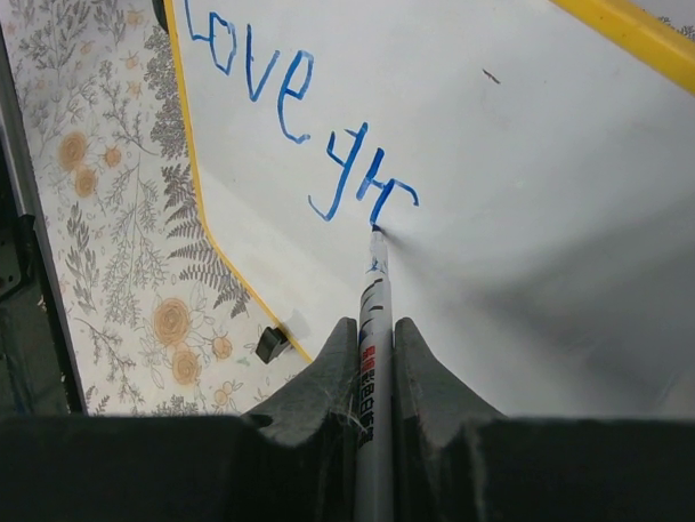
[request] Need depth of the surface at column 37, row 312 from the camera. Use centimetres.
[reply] 49.0 centimetres
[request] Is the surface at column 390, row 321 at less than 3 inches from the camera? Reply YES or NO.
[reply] NO
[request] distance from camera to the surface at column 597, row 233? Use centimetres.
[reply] 11.5 centimetres
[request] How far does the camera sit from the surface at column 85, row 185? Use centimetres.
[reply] 49.0 centimetres
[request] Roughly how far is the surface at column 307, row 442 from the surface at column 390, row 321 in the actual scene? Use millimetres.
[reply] 98 millimetres
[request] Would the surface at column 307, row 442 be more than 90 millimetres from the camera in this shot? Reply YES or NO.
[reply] NO
